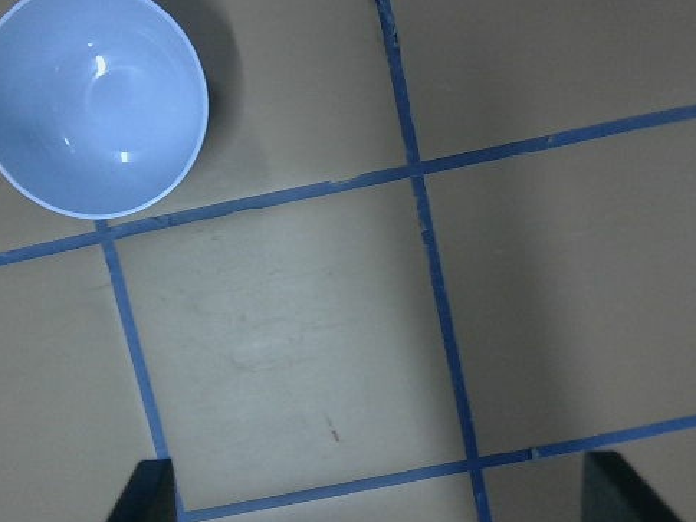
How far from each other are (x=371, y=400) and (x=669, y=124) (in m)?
0.30

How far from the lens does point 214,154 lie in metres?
0.49

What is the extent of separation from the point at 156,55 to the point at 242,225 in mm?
136

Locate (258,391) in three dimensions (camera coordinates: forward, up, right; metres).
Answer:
(0.524, -0.102, -0.070)

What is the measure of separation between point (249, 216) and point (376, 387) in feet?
0.54

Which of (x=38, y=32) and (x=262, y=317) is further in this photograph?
(x=262, y=317)

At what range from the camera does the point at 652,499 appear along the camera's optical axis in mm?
127

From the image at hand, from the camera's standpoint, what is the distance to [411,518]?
1.794 ft

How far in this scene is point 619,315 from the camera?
520 mm

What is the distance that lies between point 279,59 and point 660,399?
39.1cm

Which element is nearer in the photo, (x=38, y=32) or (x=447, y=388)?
(x=38, y=32)

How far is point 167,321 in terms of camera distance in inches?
20.14

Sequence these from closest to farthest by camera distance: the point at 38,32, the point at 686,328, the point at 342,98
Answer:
the point at 38,32 → the point at 342,98 → the point at 686,328

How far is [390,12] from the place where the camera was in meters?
0.47

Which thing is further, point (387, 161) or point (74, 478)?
point (74, 478)

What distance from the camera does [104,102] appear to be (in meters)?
0.47

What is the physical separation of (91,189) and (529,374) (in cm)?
35.3

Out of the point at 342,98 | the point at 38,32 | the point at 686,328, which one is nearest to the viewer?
the point at 38,32

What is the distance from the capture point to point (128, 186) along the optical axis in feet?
1.51

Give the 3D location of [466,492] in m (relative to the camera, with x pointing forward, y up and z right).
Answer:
(0.544, -0.184, 0.094)

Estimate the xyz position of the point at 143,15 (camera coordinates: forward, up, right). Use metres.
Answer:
(0.414, 0.157, -0.131)

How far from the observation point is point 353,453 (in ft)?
1.76

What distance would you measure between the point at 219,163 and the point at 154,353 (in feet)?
0.51
